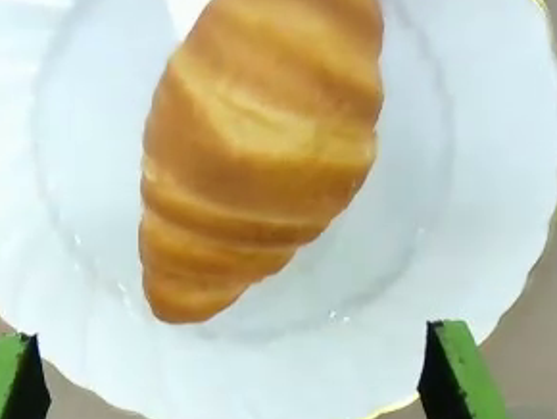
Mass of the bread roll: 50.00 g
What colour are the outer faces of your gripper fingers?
They are green.
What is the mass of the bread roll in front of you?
The bread roll has a mass of 50.00 g.
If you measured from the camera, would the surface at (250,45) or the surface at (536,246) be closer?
The surface at (250,45)
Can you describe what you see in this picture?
I see a golden-brown, ridged, croissant-shaped roll on a white scalloped plate with a gold-coloured edge, with my two gripper fingers showing at the lower corners.
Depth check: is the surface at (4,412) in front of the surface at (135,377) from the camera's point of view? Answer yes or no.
Yes
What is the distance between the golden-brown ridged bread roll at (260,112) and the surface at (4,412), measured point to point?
10.3 cm
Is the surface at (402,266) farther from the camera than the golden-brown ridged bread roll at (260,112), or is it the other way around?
The surface at (402,266)
